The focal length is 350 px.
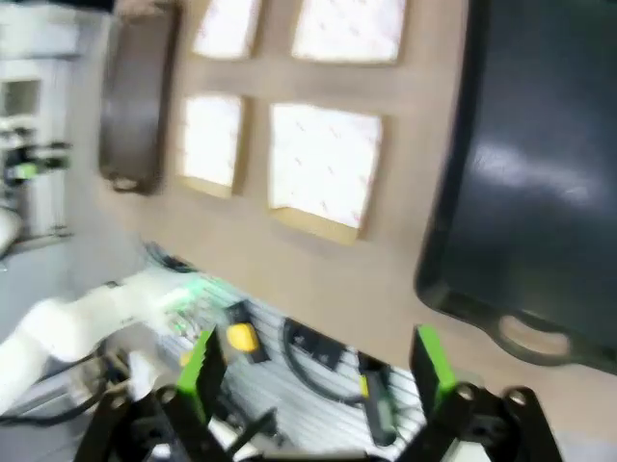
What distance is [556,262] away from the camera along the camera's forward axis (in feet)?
0.913

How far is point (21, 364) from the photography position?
52.0cm

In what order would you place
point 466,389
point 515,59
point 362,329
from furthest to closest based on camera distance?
point 362,329, point 515,59, point 466,389

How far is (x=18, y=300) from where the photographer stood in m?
2.974

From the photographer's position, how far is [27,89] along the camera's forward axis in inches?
100.31

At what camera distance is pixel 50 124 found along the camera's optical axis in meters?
2.922

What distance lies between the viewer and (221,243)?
1.765 ft

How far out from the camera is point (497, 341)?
1.000ft

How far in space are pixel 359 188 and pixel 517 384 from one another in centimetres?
29.4

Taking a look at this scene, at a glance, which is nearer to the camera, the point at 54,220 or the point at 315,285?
the point at 315,285

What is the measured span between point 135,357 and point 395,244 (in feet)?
3.417

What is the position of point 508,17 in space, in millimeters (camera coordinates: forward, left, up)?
(250, -193, 215)

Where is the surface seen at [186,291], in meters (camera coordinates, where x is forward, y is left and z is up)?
(0.837, 0.309, -0.130)

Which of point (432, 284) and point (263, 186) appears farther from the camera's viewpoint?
point (263, 186)

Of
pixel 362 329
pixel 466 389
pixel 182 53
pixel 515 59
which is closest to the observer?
pixel 466 389

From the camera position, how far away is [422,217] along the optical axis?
354mm

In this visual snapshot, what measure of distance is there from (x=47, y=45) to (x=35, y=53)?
164 mm

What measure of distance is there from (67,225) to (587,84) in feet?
13.909

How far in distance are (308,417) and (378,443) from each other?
0.196 meters

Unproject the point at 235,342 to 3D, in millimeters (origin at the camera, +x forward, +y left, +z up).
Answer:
(750, 166, -231)

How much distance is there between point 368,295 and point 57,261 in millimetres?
4226

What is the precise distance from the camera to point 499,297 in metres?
0.319

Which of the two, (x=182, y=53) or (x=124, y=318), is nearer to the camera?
(x=182, y=53)
